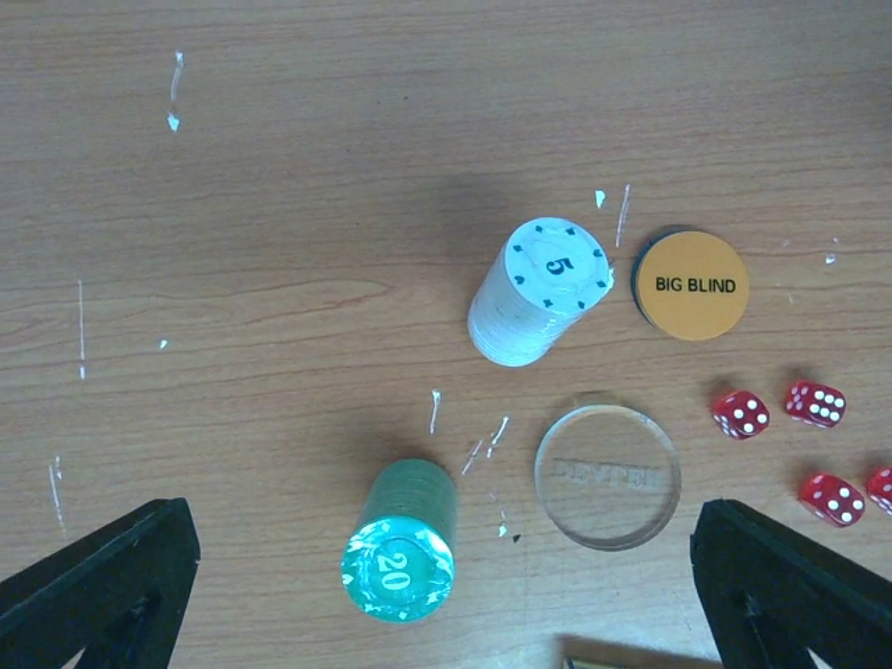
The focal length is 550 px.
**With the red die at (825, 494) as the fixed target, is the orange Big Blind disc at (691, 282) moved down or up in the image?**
down

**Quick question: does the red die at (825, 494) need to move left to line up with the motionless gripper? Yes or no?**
yes

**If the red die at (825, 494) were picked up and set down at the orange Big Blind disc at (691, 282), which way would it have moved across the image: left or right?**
left

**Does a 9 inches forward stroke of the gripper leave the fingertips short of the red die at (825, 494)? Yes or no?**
no

